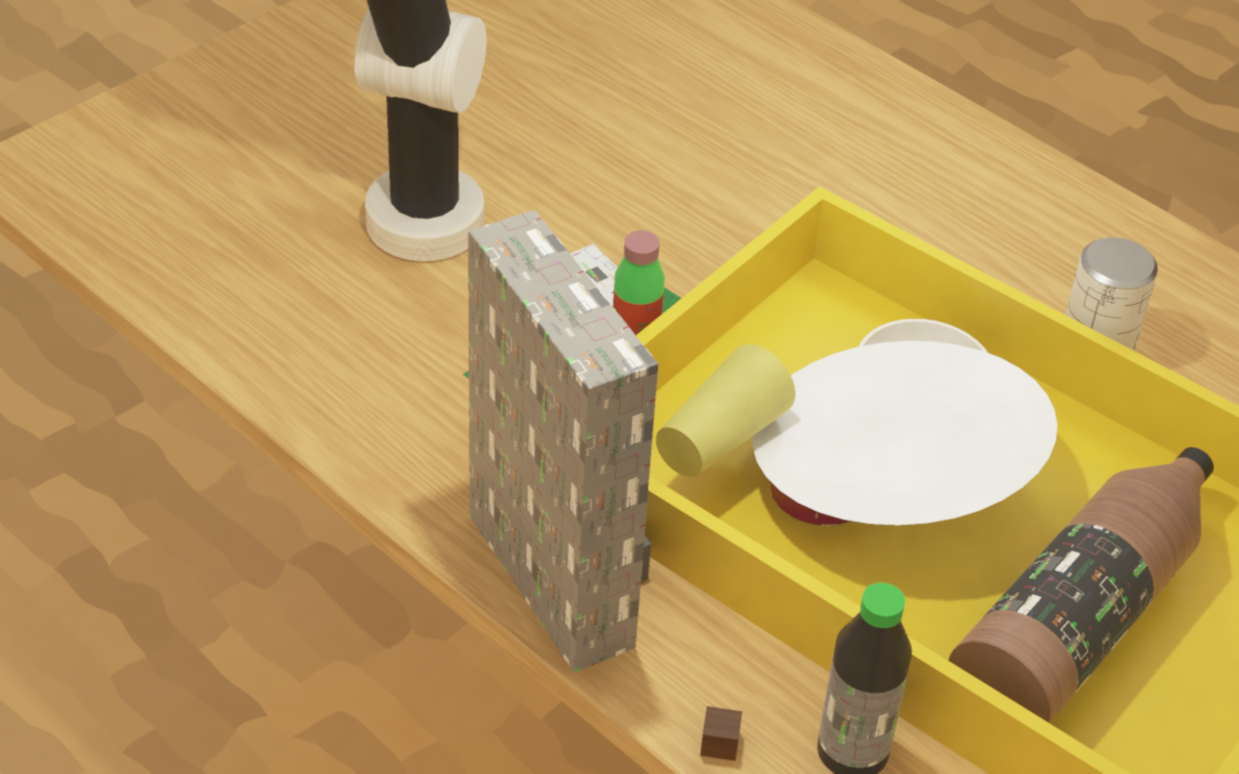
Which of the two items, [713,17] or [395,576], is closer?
[713,17]

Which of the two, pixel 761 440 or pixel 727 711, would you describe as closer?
pixel 727 711

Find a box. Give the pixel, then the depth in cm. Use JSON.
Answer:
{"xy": [558, 436], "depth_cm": 150.9}

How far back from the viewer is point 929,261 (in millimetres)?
1904

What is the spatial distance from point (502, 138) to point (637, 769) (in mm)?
715

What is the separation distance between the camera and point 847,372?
1831 millimetres

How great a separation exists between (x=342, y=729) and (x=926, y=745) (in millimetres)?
932

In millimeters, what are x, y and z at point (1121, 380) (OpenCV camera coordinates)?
(429, -5, 1832)

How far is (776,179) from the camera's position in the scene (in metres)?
2.085

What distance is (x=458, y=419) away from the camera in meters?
1.832

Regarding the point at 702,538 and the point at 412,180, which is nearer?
the point at 702,538

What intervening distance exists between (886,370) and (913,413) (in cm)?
6.0

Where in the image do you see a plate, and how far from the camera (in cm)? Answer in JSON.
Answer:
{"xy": [908, 433], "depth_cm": 176.3}

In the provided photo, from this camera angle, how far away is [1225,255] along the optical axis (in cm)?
203.4

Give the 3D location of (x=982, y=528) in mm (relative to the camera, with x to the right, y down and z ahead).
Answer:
(299, 117, 1765)

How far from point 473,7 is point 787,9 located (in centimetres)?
33.5

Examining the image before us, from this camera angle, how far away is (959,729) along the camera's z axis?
158.7 cm

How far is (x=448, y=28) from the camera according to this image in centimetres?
182.7

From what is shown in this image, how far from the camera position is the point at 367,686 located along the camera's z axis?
2407 millimetres
